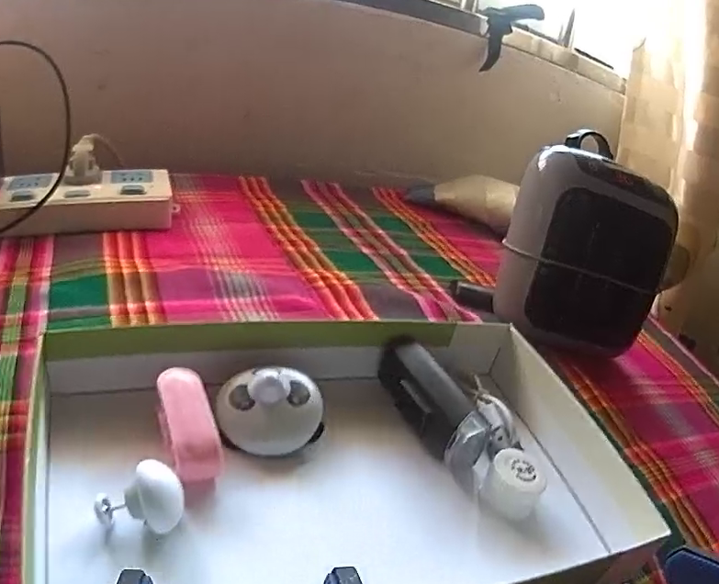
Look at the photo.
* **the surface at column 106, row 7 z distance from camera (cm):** 46.4
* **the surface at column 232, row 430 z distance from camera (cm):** 22.0
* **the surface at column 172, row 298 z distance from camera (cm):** 31.9
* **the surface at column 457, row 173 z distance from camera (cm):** 65.9
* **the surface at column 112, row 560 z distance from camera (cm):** 16.1
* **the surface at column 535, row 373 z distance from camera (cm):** 28.8
